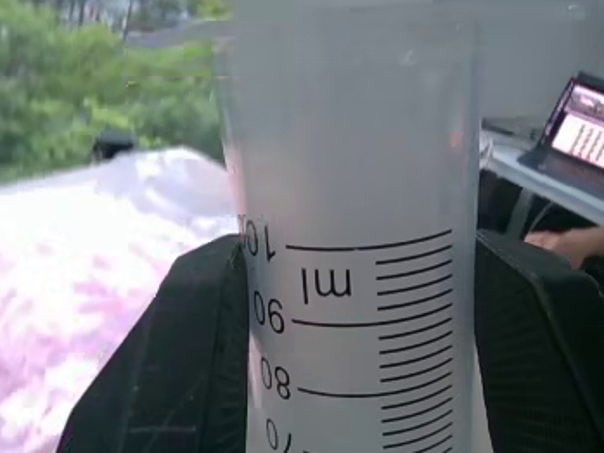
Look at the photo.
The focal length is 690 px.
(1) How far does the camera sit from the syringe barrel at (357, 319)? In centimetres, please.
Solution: 9.0 cm
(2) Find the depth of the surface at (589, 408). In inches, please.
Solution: 2.5 in
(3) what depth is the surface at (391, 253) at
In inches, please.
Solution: 3.5 in
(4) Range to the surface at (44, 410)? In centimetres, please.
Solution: 38.1 cm
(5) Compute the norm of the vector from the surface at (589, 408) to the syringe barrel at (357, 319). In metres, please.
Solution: 0.034 m
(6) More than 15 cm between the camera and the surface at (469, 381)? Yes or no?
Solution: no
